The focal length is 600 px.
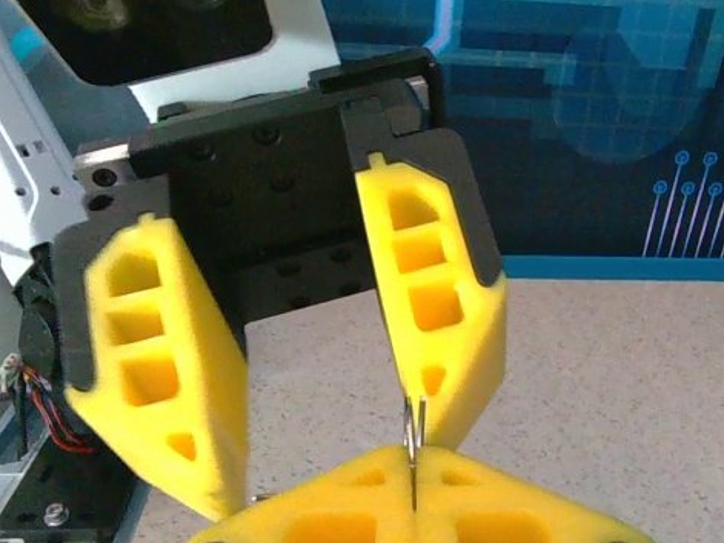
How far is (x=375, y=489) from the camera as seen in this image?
77 millimetres

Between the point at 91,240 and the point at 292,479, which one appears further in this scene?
the point at 292,479

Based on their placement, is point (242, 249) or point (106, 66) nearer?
point (106, 66)

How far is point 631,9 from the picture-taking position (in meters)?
0.623

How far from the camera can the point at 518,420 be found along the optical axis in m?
0.479

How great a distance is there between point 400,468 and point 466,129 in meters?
0.641

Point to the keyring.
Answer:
(412, 451)

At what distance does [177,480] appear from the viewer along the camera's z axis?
11.1cm

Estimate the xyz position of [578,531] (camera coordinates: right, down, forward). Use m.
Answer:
(0.024, 0.028, 0.065)

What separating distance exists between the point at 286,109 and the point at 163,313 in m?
0.058

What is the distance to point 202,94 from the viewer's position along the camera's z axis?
0.158 meters

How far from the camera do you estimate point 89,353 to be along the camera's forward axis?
0.121 m

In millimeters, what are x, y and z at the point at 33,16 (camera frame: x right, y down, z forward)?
(-55, -43, 103)

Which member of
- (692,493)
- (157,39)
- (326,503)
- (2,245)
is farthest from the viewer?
(692,493)

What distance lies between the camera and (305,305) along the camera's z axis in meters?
0.186

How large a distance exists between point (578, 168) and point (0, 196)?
1.924ft

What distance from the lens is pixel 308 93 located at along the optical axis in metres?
0.155

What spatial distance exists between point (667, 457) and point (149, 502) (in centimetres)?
37.2
